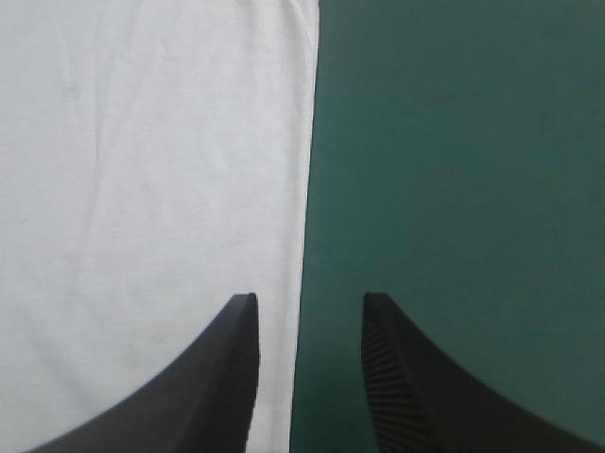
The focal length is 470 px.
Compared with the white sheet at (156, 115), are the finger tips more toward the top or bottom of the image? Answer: bottom
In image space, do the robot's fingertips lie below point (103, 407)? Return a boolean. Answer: false
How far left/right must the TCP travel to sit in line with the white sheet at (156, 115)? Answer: left 9.6 cm
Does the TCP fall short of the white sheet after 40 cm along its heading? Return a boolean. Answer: false
